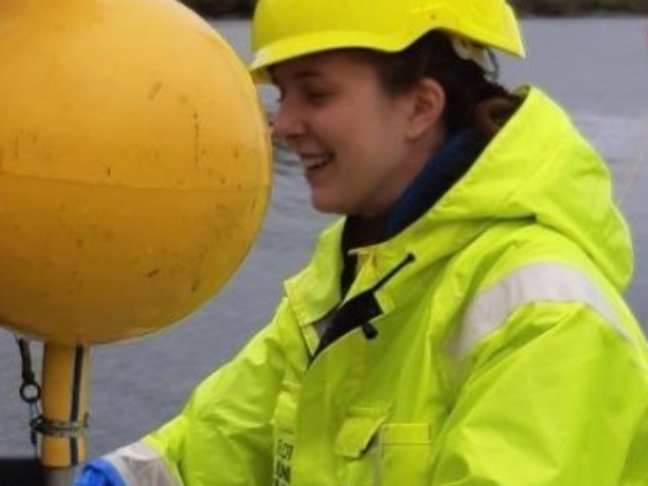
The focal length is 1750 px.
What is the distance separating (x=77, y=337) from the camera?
6.26 feet

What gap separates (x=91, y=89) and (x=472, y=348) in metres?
0.74

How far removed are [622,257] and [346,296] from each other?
0.41m

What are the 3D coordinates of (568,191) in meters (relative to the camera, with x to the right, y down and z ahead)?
(0.34, -0.07, 2.45)

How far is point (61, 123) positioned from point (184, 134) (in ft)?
0.43

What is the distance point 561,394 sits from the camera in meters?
2.17

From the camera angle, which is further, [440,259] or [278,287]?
[278,287]

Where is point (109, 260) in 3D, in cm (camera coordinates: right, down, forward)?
(-22, 2, 179)

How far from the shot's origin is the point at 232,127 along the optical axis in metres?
1.84

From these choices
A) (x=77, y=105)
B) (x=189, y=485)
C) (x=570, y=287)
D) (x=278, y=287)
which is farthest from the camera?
(x=278, y=287)

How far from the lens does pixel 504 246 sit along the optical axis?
7.75 ft

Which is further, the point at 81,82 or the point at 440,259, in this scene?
the point at 440,259

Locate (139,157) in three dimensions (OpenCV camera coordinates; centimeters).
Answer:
(-19, -9, 175)

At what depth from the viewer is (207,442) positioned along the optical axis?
2.80 meters

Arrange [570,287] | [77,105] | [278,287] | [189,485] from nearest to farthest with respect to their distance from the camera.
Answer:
[77,105] < [570,287] < [189,485] < [278,287]

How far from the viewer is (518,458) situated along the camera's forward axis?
6.96ft

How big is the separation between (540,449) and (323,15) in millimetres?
694

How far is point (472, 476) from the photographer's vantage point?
6.91 feet

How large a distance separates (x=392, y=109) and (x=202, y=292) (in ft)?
2.16

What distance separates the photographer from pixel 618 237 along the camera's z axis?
2.55 meters

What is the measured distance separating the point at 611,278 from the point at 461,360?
32 centimetres

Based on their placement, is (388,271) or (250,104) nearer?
(250,104)

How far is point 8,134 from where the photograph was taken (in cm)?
173
